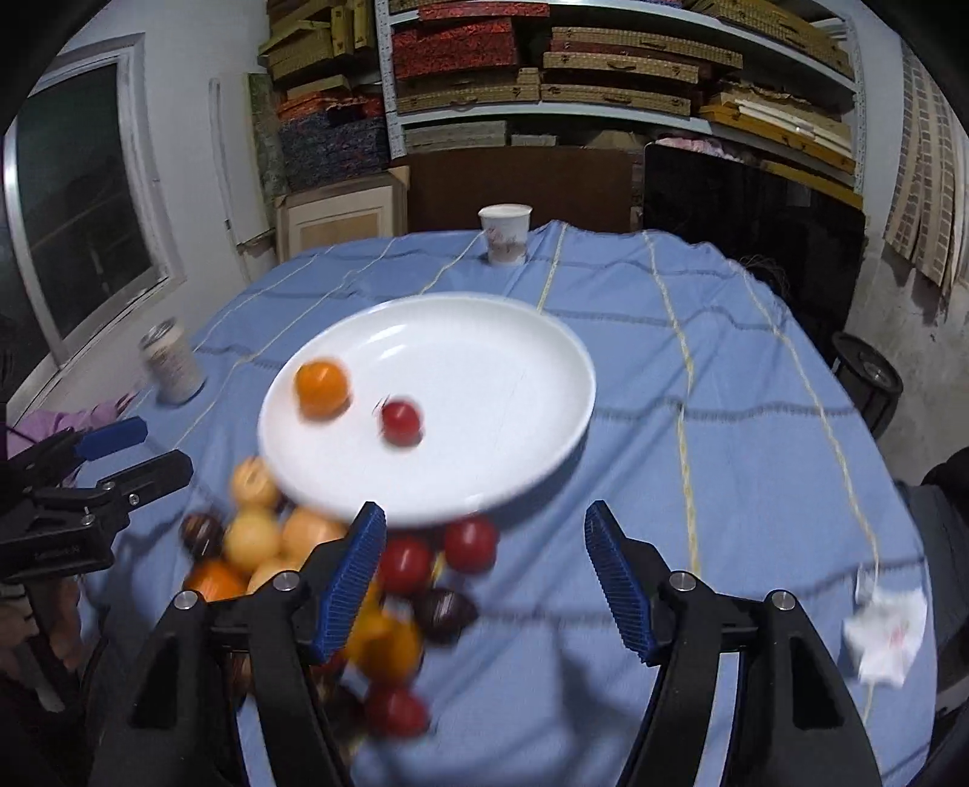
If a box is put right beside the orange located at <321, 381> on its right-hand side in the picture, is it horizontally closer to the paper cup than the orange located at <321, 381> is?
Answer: yes
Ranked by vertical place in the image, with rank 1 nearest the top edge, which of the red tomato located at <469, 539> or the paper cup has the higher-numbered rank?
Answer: the red tomato
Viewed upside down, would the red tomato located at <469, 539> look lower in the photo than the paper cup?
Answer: no
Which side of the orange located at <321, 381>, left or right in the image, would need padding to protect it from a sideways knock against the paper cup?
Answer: right
